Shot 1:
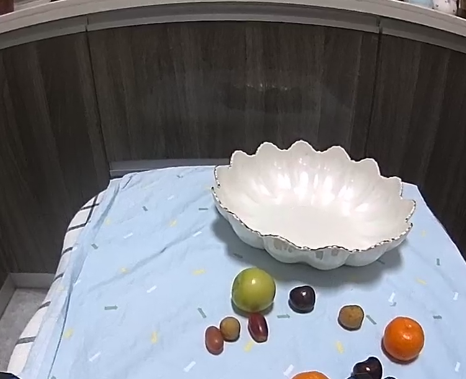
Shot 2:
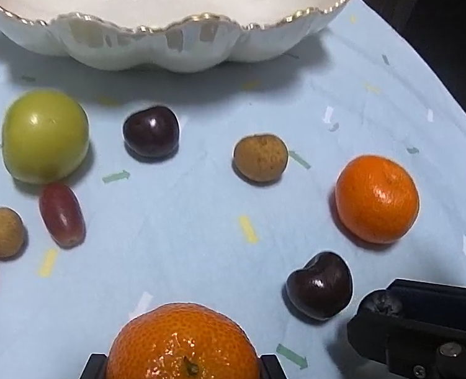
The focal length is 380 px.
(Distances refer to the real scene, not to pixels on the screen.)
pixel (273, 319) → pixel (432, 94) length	9.8 in
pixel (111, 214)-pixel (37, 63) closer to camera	pixel (111, 214)
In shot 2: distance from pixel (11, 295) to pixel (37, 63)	6.9 in
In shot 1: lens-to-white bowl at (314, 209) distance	23.4 in
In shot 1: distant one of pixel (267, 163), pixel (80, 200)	pixel (80, 200)
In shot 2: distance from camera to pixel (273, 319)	6.3 in
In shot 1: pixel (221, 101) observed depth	31.1 in
